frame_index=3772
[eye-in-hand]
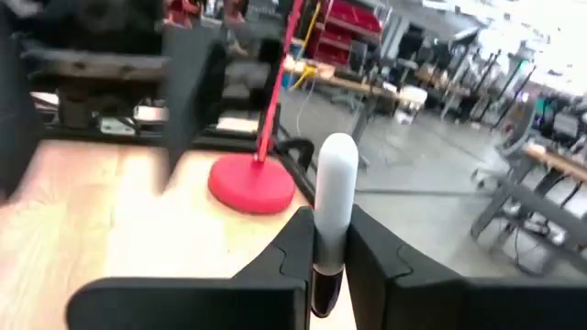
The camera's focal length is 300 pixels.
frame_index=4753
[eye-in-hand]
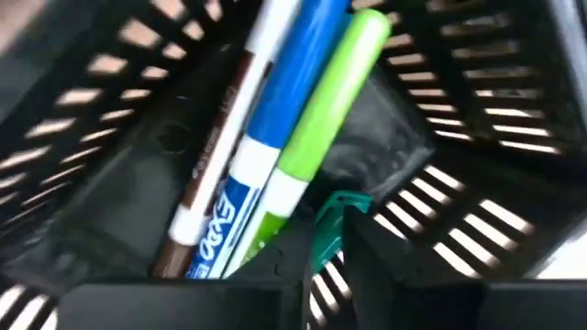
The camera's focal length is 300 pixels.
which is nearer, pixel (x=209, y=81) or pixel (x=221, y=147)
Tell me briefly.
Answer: Pixel (x=221, y=147), by the look of it.
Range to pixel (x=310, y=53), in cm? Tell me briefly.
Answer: Its depth is about 8.5 cm.
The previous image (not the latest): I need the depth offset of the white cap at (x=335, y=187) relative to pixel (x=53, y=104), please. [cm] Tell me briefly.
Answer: My estimate is -39.6 cm.
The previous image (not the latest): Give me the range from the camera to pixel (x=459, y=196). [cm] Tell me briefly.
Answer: It's 301.1 cm away.
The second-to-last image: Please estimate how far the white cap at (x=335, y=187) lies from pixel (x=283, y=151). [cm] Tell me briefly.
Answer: I'd say 54.1 cm.
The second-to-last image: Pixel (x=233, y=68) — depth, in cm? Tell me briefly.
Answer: Roughly 16.7 cm from the viewpoint.
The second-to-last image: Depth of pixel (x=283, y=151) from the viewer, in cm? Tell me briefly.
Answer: About 62.5 cm.
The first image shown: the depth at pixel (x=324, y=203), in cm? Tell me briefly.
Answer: 8.9 cm from the camera.
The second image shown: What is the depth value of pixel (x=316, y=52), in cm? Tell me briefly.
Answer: Depth: 8.5 cm.
